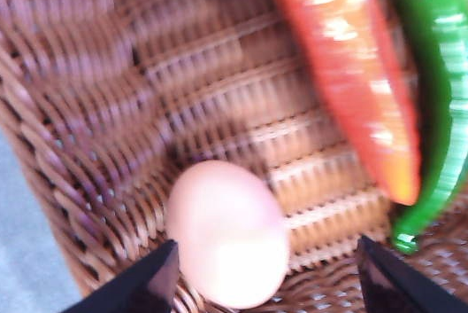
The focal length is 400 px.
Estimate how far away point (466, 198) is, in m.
0.19
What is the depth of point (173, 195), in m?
0.16
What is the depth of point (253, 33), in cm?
16.8
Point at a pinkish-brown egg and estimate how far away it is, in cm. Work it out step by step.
Location: (226, 224)
Edges: (201, 162), (256, 305)
Size in the image = sqrt((256 - 201)^2 + (305 - 162)^2) = 153 px
True size ≈ 5.8 cm
Depth = focal length * true size / size in the image = 400 * 5.8 / 153 = 15.2 cm
